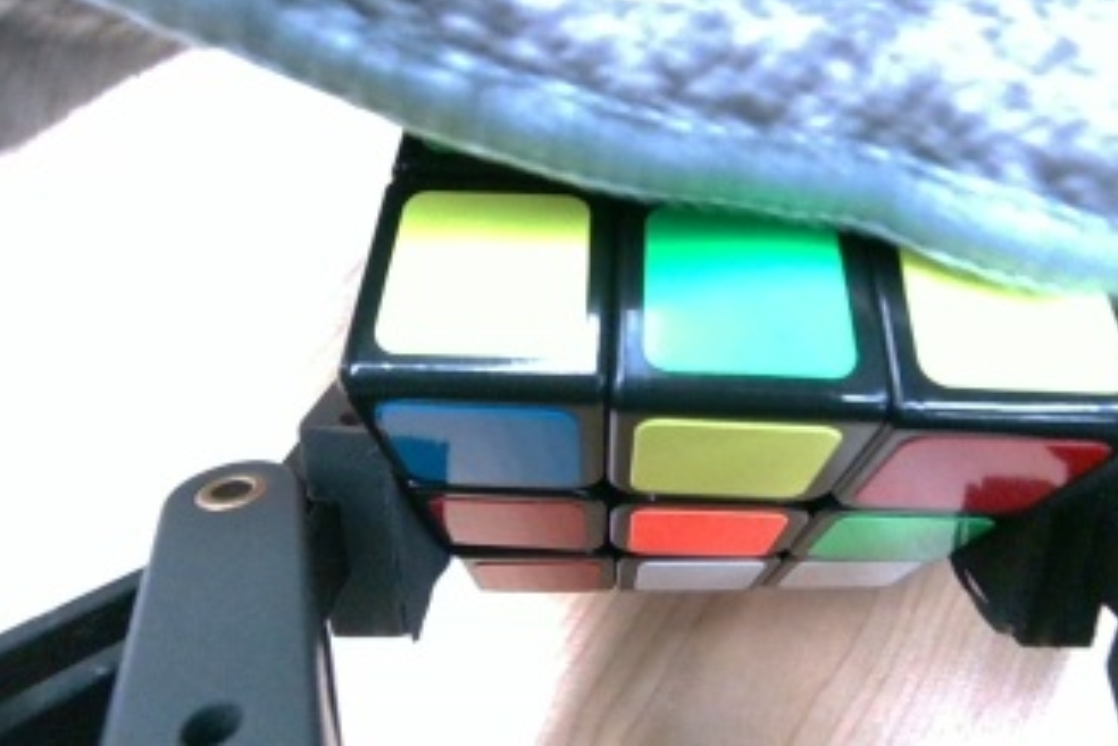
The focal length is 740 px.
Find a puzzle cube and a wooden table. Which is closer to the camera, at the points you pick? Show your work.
Puzzle cube: at (737, 424), depth ≈ 5.9 cm
Wooden table: at (103, 321), depth ≈ 16.2 cm
Compare the depths: 5.9 < 16.2
Answer: puzzle cube
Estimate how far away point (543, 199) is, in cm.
6.6
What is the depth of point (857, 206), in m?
0.066
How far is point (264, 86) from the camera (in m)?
0.191
